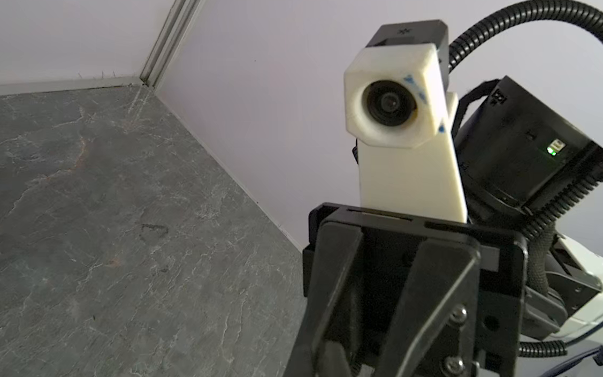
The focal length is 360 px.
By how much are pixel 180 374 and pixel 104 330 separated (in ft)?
0.334

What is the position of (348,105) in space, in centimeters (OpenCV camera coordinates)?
(1.9, -3.2, 14.2)

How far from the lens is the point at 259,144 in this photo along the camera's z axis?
0.775 m

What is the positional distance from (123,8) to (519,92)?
695 millimetres

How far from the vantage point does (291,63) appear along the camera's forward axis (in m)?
0.704

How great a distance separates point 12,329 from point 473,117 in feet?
1.524

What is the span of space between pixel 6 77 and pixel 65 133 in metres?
0.127

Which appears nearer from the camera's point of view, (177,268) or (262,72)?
(177,268)

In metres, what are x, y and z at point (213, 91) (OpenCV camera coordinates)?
(-0.192, -0.201, 0.784)

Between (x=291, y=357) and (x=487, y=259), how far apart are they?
0.104 metres

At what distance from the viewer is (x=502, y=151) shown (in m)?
0.197

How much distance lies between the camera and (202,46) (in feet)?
2.510

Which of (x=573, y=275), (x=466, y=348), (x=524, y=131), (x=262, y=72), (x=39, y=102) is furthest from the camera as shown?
(x=262, y=72)

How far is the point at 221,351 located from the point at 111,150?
35.4 cm

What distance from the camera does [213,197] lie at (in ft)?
2.255

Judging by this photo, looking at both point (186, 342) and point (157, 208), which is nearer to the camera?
point (186, 342)

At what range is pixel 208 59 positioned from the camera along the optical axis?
2.519 feet

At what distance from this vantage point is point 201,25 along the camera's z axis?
29.70 inches

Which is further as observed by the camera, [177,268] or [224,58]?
[224,58]

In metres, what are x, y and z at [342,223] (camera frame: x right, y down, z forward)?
(0.019, 0.015, 0.169)

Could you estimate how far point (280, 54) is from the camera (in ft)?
2.320

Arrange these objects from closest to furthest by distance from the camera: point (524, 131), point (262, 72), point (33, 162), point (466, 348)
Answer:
1. point (466, 348)
2. point (524, 131)
3. point (33, 162)
4. point (262, 72)

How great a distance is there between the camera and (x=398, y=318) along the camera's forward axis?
0.122 m
